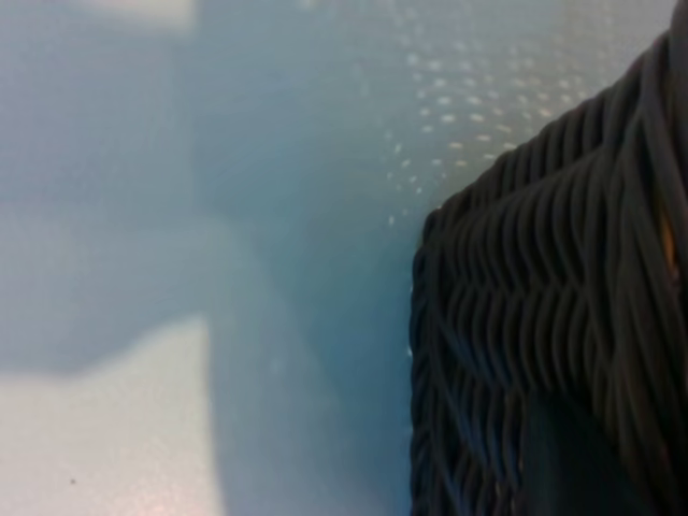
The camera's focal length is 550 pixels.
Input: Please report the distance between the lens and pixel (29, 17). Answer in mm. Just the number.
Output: 136
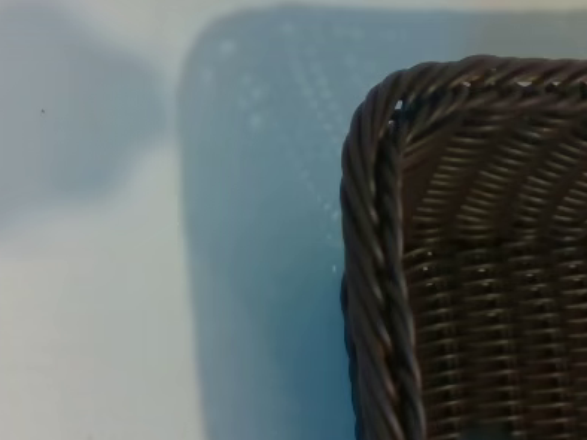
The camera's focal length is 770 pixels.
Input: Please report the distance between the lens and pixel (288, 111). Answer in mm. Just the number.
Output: 305
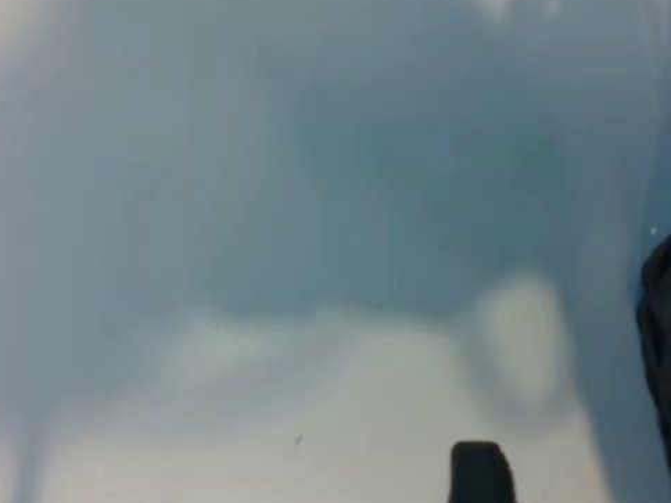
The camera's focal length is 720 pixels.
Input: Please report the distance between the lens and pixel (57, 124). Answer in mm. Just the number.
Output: 235
